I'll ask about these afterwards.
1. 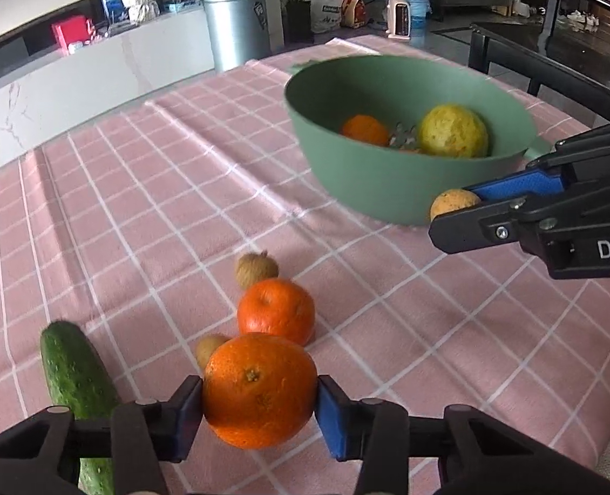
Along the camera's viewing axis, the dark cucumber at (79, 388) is 17.2 cm out.
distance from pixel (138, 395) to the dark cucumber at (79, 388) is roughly 4.1 cm
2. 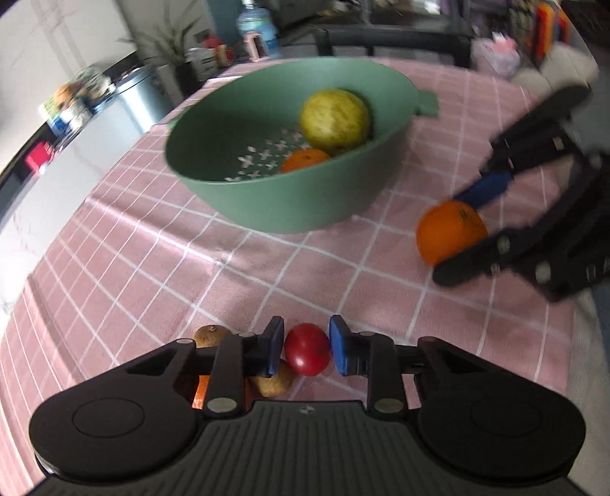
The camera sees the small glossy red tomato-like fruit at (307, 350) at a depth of 13.7 cm.
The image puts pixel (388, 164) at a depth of 16.0 cm.
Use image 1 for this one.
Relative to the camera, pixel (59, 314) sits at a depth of 24.7 cm.
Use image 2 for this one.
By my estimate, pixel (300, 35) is 204.0 cm from the camera.
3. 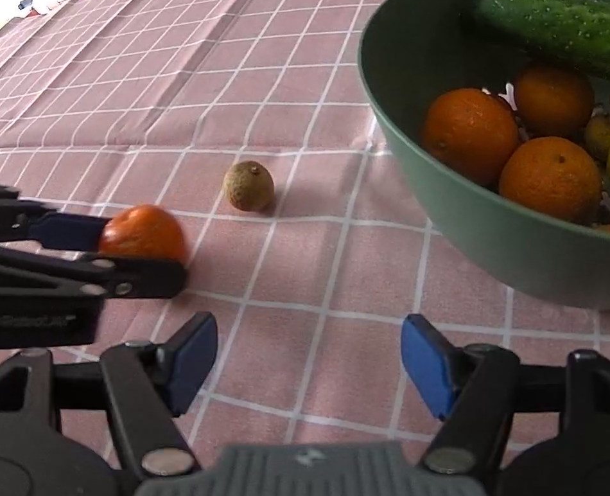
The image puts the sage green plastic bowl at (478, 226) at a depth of 13.4 cm.
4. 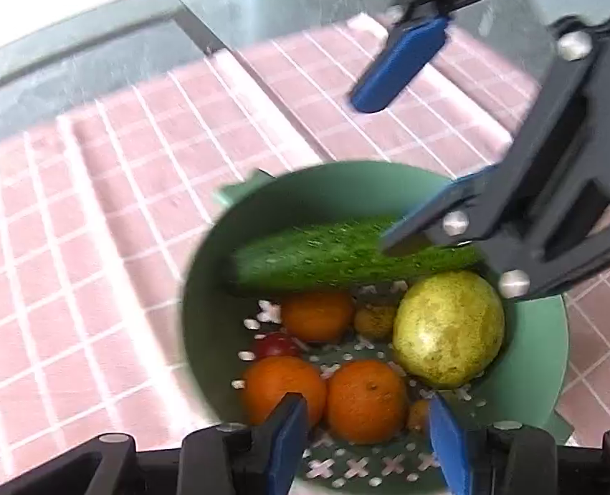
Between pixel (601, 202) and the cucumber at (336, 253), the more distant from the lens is the cucumber at (336, 253).
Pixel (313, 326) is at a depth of 30.2 cm.
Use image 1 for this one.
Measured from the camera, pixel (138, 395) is 20.6 cm away.
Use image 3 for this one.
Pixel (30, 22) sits 62.2 cm from the camera.
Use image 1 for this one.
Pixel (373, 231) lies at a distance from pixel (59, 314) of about 23.9 cm.
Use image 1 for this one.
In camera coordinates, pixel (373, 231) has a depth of 29.6 cm.
